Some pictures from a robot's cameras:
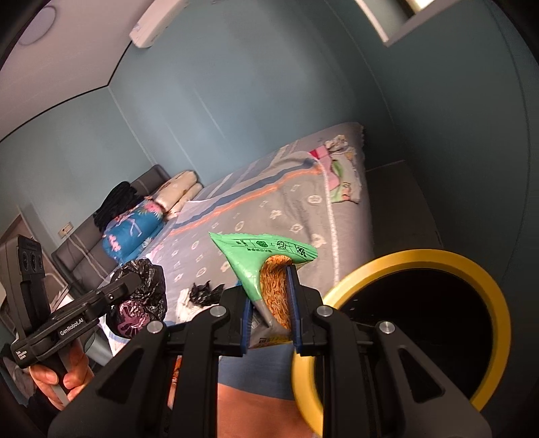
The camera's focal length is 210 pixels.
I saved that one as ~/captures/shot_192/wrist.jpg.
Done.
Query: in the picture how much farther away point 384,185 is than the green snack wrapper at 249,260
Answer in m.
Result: Around 1.22 m
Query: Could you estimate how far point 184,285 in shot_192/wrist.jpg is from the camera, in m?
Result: Around 0.68 m
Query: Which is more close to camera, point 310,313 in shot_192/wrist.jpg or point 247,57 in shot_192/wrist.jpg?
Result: Point 310,313 in shot_192/wrist.jpg
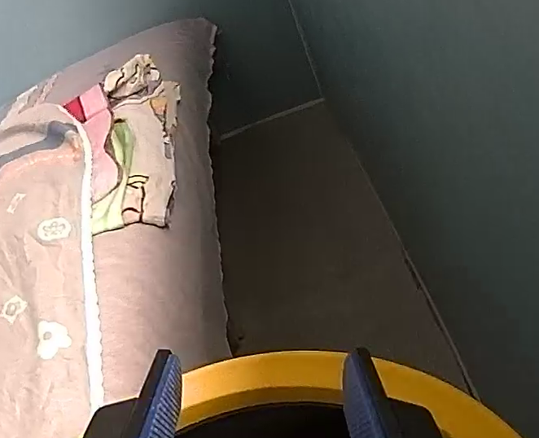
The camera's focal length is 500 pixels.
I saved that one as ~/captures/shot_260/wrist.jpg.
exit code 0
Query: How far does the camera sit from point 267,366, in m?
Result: Around 0.25 m
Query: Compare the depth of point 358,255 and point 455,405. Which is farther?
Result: Point 358,255
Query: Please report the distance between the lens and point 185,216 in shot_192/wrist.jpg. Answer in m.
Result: Around 1.32 m
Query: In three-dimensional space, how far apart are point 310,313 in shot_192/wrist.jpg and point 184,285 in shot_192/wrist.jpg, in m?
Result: Around 0.72 m
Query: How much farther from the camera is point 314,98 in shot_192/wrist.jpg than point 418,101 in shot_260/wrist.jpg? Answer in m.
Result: 0.86 m
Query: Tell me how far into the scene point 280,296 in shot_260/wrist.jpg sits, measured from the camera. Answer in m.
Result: Around 1.07 m
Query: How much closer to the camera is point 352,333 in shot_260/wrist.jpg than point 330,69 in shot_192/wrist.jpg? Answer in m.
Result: 0.29 m
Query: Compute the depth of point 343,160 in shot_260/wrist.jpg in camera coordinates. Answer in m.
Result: Around 1.39 m
